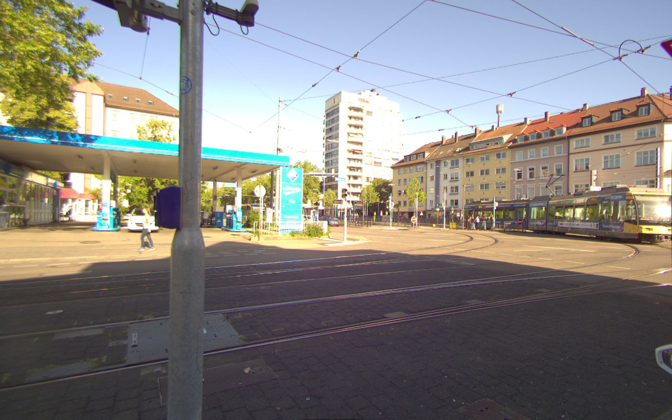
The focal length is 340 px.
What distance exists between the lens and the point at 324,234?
20.8 metres

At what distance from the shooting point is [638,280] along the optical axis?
748cm

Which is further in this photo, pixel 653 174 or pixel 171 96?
pixel 653 174

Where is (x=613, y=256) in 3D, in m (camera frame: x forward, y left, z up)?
(12.00, -9.55, -1.47)

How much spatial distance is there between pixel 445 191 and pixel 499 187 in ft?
42.8

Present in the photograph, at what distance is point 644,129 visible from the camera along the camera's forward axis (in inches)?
1836

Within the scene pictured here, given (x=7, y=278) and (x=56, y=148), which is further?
(x=56, y=148)

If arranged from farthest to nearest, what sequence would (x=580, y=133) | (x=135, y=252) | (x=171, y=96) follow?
(x=580, y=133)
(x=135, y=252)
(x=171, y=96)

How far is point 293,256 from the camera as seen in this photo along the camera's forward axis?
10.6 meters

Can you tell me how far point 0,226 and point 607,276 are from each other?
2584 centimetres

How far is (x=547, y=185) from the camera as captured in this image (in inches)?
2257

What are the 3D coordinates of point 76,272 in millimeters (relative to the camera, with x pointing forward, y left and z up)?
(7338, 5593, -1232)

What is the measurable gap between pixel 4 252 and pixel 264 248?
337 inches

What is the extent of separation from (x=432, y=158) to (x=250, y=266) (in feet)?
250

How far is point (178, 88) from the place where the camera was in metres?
1.55

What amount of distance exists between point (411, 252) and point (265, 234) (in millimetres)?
8632

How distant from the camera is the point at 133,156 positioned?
22812 millimetres

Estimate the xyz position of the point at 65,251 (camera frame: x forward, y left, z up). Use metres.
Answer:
(12.26, 9.71, -1.32)

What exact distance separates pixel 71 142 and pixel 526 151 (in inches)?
2515

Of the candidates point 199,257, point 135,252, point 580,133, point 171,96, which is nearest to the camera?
point 171,96

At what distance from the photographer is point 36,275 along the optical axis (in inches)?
275

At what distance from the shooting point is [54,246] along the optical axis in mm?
13142

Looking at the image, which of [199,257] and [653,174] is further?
[653,174]
